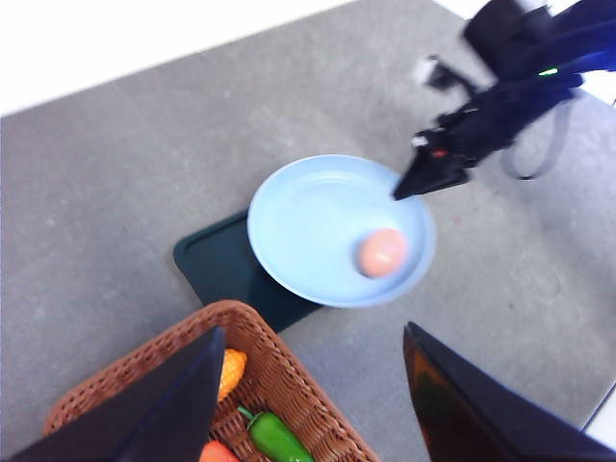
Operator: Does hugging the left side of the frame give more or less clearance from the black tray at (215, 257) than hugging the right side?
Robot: less
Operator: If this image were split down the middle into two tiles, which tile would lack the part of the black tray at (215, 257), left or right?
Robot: right
